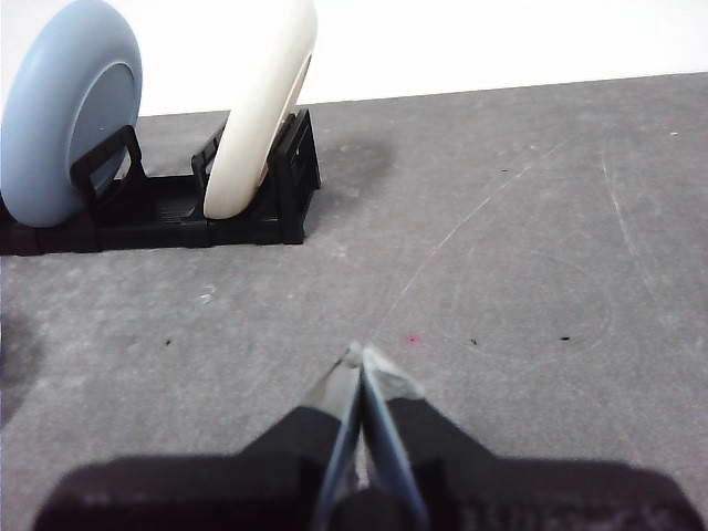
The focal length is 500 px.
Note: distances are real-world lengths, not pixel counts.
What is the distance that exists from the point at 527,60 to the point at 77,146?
585mm

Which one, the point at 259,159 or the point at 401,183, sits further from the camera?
the point at 401,183

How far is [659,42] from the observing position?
68.3cm

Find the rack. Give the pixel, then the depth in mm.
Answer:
[167,211], 479 mm

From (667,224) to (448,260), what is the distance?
17.3 centimetres

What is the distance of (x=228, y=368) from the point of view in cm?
30.2

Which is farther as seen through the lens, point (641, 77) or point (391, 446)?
point (641, 77)

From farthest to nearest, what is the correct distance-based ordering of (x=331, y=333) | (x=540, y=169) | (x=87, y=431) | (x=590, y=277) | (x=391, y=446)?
(x=540, y=169) > (x=590, y=277) > (x=331, y=333) > (x=87, y=431) > (x=391, y=446)

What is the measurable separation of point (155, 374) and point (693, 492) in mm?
284

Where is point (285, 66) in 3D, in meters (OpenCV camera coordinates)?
(-0.052, -0.133, 0.338)

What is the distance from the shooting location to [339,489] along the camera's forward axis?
0.304ft

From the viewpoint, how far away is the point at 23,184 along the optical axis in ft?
1.198

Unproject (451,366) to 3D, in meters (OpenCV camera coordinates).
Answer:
(0.051, 0.059, 0.286)

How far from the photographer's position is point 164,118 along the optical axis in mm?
761

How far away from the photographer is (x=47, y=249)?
0.439 m

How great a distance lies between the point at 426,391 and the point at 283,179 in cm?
20.2

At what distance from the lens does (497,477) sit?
55mm

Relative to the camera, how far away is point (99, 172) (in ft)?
1.467
